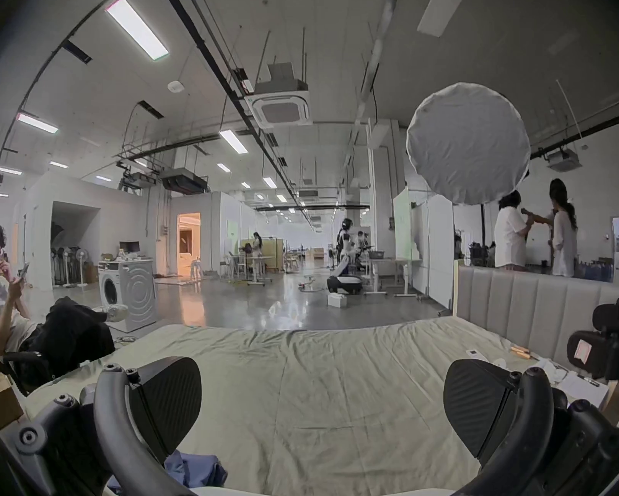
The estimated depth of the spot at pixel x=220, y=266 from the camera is 697 centimeters.
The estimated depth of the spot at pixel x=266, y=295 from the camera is 459 centimeters.
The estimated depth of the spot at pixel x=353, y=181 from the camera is 768 centimeters.
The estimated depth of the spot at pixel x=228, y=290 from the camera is 519 centimeters.
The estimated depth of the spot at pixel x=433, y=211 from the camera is 321 centimeters.
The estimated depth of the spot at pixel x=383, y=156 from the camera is 614 centimeters.
